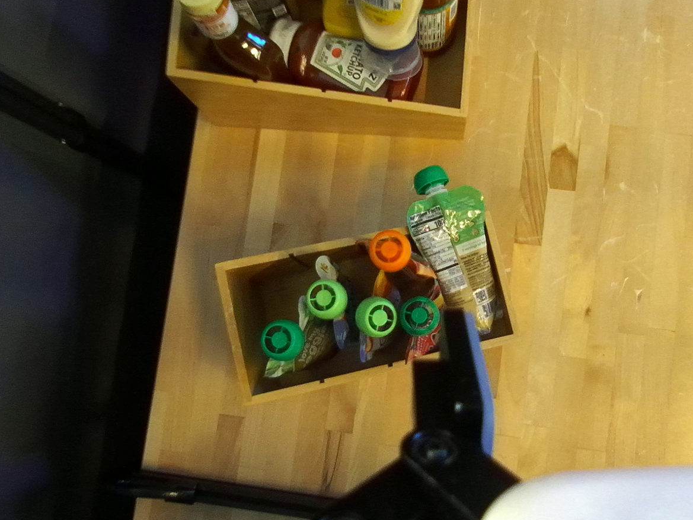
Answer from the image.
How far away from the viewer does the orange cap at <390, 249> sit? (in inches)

23.3 in.

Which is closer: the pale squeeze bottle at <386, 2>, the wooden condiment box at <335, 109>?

The pale squeeze bottle.

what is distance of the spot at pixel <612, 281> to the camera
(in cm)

61.5 cm.

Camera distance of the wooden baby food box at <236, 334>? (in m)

0.579 m.

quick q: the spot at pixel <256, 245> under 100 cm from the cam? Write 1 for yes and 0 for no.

1

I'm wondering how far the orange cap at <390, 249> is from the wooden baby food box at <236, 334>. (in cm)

16.4 cm.

